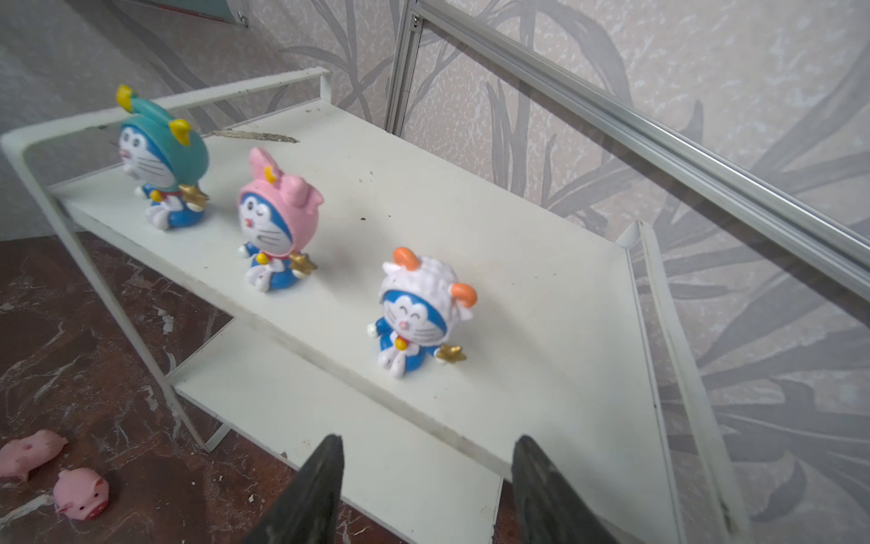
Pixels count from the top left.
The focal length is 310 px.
Prompt: Which sideways error, right or left from the camera's view, does the pink pig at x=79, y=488 have when the gripper is the reference?
Response: left

Prompt: In standard image coordinates, is the x value of the pink pig less than half the image width?
Response: yes

Prompt: Hooking the teal-hatted figurine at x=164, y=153 and towing it leftward across the picture would take it which way, toward the centre or away from the centre?
Response: away from the centre

Prompt: If they were matching objects, which would take up more pixels in this wrist-camera shot, the pink pig or the teal-hatted figurine?
Response: the teal-hatted figurine

